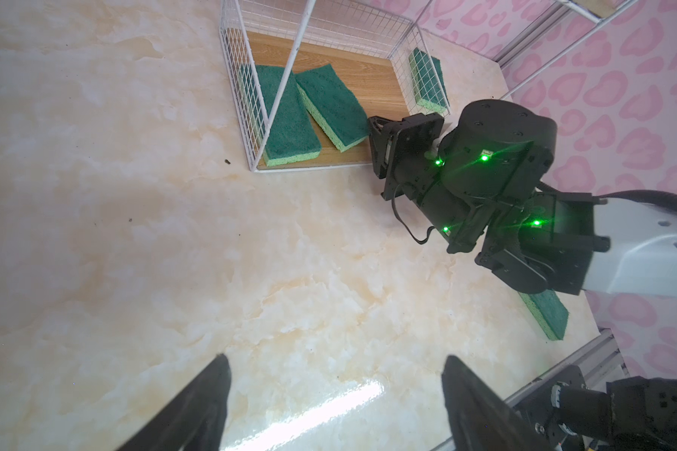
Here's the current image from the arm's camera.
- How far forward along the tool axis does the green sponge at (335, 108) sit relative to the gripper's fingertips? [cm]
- Approx. 31.4 centimeters.
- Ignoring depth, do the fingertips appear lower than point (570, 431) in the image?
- No.
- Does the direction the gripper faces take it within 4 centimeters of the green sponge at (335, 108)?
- no
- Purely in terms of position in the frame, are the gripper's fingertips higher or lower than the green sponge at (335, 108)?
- Lower.
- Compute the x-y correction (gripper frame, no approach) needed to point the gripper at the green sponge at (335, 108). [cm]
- 0.2 centimeters to the left; 6.4 centimeters up.
